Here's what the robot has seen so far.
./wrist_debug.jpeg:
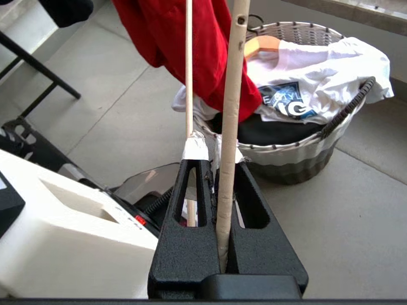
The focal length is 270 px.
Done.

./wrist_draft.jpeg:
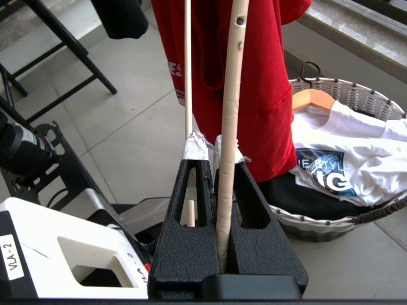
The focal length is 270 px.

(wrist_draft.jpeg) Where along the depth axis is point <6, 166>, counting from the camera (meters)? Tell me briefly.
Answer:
Point <6, 166> sits about 0.495 m away.
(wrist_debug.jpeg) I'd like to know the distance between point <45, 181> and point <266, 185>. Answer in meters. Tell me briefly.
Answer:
About 0.733 m.
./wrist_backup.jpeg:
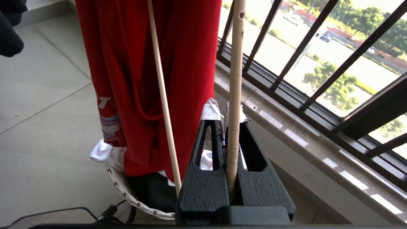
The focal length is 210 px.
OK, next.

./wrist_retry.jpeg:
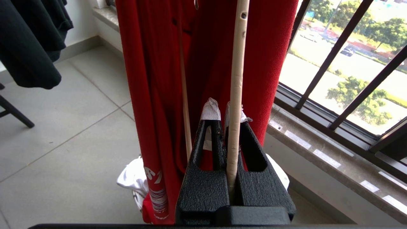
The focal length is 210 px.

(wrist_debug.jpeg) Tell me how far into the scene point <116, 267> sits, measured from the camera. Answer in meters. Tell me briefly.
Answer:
0.292 m or so.
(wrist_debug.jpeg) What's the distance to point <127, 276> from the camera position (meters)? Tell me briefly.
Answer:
The camera is 0.314 m from point <127, 276>.
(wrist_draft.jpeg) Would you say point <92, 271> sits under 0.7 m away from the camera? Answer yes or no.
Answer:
yes
